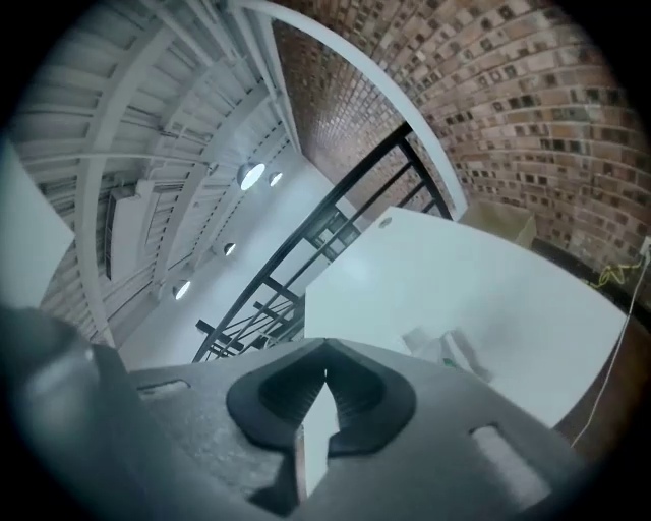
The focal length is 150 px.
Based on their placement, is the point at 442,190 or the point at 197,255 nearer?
the point at 442,190

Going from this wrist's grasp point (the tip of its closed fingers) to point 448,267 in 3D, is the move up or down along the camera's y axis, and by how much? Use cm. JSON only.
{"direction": "up", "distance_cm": 4.1}

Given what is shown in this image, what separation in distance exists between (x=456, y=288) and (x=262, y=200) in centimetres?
625.8

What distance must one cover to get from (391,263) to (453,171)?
33.38 inches

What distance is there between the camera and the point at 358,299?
464 mm

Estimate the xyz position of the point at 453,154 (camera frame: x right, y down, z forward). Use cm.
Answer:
(83.0, -70.7, 72.3)

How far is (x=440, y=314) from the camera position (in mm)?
246

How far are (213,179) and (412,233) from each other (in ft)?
13.61

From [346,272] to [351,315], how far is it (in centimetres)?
22.2

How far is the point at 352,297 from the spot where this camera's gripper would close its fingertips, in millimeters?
402

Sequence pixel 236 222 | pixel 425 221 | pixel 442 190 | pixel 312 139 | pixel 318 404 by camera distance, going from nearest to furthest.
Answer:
pixel 318 404, pixel 425 221, pixel 442 190, pixel 312 139, pixel 236 222

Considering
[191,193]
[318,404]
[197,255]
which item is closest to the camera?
[318,404]

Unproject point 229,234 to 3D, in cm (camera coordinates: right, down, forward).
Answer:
(-394.4, -109.8, 561.8)

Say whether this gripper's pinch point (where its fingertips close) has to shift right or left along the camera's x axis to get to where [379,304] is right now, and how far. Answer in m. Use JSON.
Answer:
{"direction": "right", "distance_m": 0.146}

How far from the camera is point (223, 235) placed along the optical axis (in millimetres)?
5578

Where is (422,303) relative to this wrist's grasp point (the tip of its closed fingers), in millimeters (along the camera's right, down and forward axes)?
(211, 37, 187)

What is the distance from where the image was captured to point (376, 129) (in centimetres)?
116.6

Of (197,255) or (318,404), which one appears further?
(197,255)

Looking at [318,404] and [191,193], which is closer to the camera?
[318,404]

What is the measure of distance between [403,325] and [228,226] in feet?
22.33

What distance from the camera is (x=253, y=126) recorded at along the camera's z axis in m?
2.54

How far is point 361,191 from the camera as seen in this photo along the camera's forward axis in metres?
3.43

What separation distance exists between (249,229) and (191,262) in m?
2.48

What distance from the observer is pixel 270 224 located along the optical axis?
18.822 ft

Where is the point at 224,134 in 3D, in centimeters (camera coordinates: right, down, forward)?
(-164.6, -203.8, 179.2)

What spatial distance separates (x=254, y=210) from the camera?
5466 mm

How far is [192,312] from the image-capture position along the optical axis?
3.72 meters
